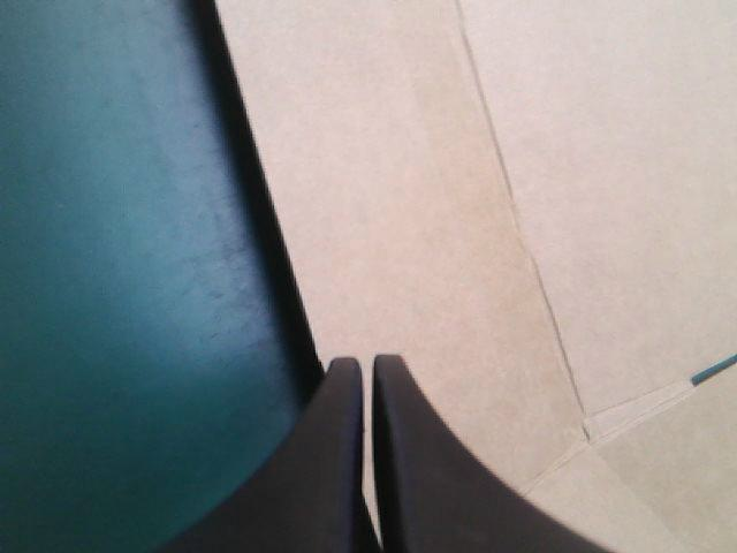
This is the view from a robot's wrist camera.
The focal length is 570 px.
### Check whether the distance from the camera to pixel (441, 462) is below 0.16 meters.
Yes.

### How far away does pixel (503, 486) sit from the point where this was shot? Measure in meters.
0.072 meters.

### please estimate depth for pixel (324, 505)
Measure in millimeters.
67 millimeters.

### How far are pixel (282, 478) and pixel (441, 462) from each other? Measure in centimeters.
2.1 centimeters.

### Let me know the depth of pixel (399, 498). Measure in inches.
2.7 inches.

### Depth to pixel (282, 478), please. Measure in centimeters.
7.4 centimeters.

